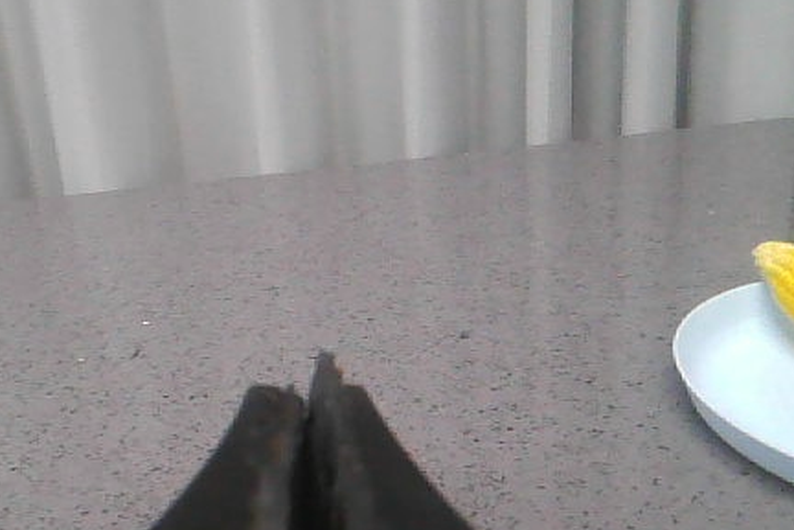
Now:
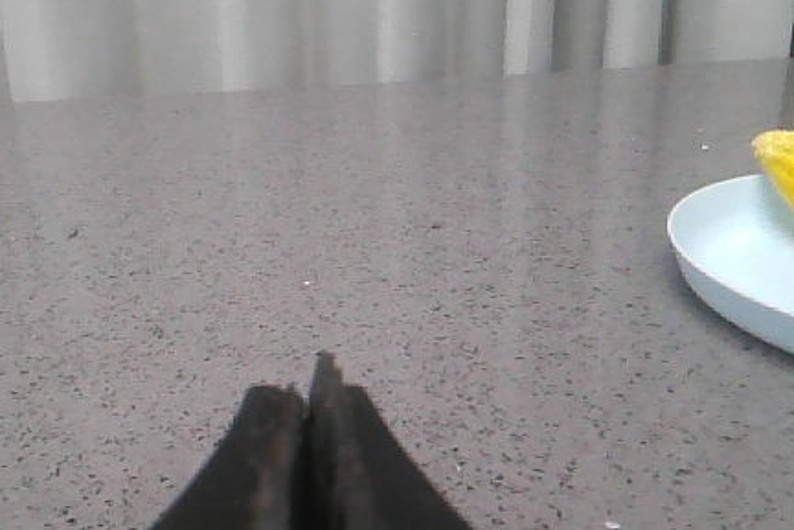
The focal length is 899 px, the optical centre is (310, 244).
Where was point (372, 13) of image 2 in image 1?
[397, 95]
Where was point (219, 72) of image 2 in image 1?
[256, 157]
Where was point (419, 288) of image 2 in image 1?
[450, 408]
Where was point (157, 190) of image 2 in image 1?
[206, 299]
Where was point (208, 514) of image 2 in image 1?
on the gripper
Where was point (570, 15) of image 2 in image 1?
[587, 85]
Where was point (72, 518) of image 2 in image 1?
out of view
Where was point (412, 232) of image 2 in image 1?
[442, 344]
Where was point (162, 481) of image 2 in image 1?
out of view
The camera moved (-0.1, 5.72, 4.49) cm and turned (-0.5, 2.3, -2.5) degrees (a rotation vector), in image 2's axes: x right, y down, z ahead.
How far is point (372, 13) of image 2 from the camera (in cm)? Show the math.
Match in image 1: (397, 95)
Lens distortion: small
Corrected for the turn = (397, 95) rotated by (0.5, -2.3, 2.5) degrees = (367, 91)
Shift in y = 91 - 13 = 78 px
Pixels from centre = 91 - 244 = -153 px
Depth = (focal length * move down - pixels from centre * move ahead) / shift = (899 * 5.72 - (-153) * 4.49) / 78 = (5142.28 - (-686.97)) / 78 = 5829.25 / 78 = 74.7 cm
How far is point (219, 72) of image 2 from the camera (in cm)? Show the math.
Match in image 1: (256, 157)
Lens distortion: small
Corrected for the turn = (256, 157) rotated by (0.5, -2.3, 2.5) degrees = (224, 146)
Shift in y = 146 - 72 = 74 px
Pixels from centre = 146 - 244 = -98 px
Depth = (focal length * move down - pixels from centre * move ahead) / shift = (899 * 5.72 - (-98) * 4.49) / 74 = (5142.28 - (-440.02)) / 74 = 5582.3 / 74 = 75.4 cm
